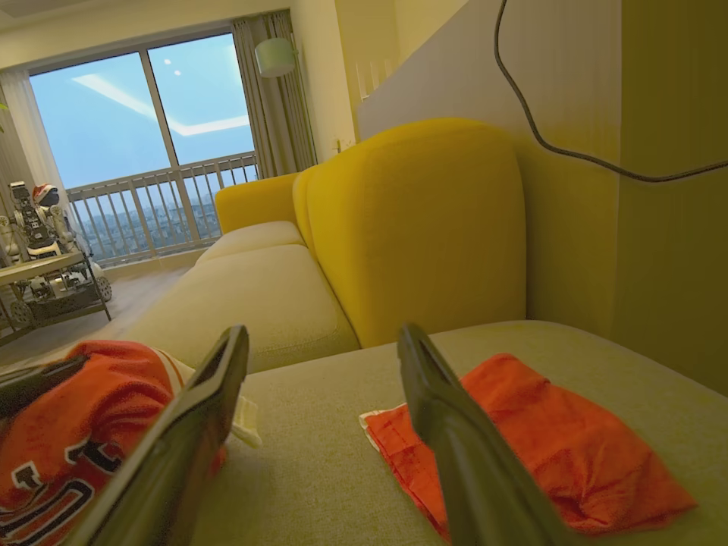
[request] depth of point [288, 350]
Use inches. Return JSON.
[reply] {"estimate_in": 27.0}
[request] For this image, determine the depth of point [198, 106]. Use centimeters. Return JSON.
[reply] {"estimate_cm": 370.0}
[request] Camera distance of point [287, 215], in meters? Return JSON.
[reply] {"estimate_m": 2.922}
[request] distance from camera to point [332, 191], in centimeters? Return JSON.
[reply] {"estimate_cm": 86.3}
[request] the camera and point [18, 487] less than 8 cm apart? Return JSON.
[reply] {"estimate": false}
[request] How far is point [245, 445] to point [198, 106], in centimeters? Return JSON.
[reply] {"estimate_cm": 412.8}
